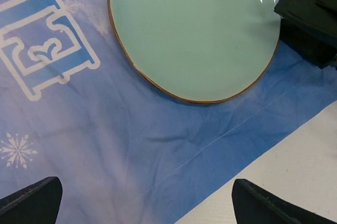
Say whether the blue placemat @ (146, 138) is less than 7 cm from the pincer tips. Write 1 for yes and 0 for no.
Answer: 0
